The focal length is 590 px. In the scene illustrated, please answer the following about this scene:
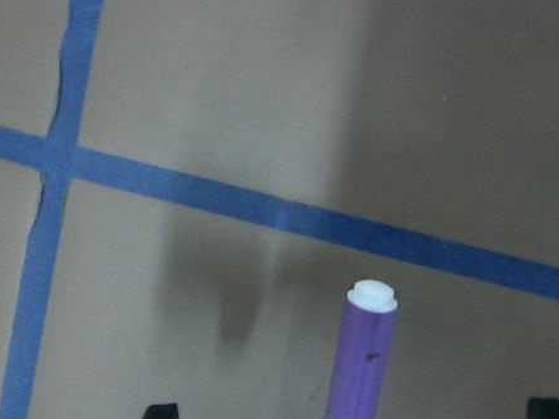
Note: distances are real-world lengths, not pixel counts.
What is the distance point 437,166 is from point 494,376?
7.0 centimetres

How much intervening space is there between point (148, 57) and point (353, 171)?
7.0 cm

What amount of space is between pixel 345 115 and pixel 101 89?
0.245ft

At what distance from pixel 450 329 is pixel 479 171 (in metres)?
0.051

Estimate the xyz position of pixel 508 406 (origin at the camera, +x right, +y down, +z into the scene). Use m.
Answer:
(0.074, 0.064, 0.188)

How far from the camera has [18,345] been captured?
0.653 feet

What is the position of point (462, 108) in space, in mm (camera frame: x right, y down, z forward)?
(54, -30, 173)

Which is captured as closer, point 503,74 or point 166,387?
point 503,74

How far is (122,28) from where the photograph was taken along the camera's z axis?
0.178m

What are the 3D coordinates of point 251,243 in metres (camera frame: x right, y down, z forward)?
(-0.009, 0.011, 0.186)

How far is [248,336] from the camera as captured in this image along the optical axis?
0.628ft

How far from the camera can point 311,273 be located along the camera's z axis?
186 mm

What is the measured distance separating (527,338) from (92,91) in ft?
0.509

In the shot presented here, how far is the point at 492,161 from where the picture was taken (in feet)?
0.574

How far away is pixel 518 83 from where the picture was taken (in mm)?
170

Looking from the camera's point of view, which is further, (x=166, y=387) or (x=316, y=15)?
(x=166, y=387)

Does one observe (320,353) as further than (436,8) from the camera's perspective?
Yes

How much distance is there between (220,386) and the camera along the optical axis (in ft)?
0.640

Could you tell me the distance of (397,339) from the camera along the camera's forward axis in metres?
0.187

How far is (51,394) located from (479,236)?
0.149m

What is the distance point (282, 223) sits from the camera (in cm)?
18.4
